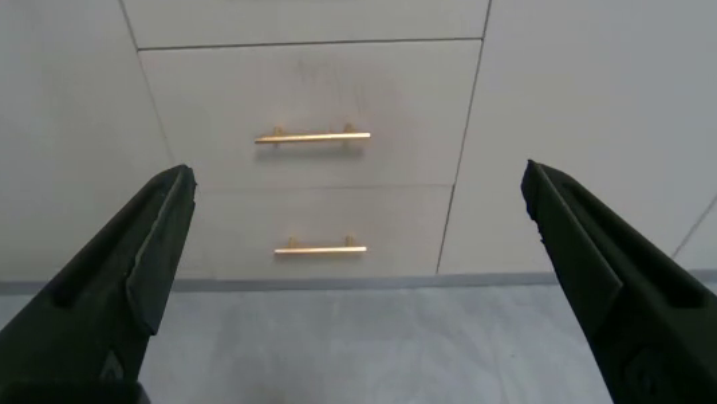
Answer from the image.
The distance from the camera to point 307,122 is 58.5 centimeters.
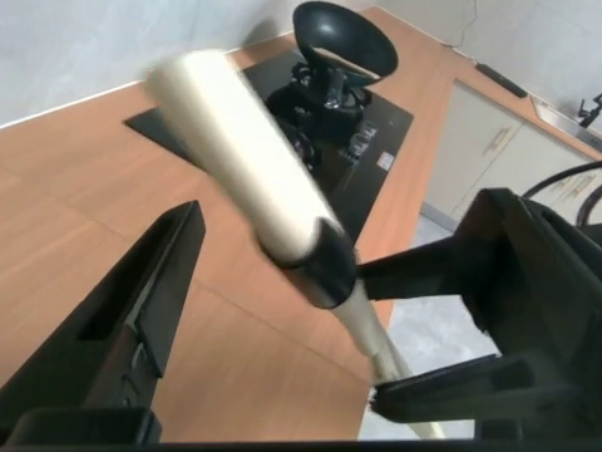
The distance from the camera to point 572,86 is 175.6 centimeters.
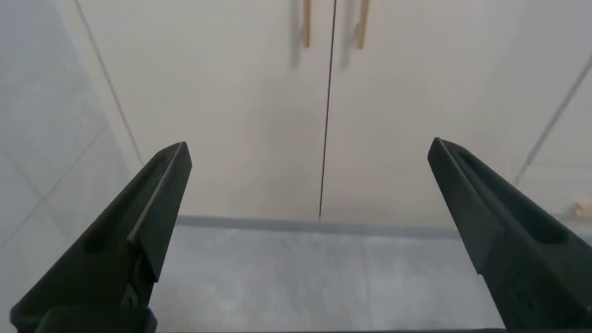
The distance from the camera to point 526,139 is 65.0 centimeters.
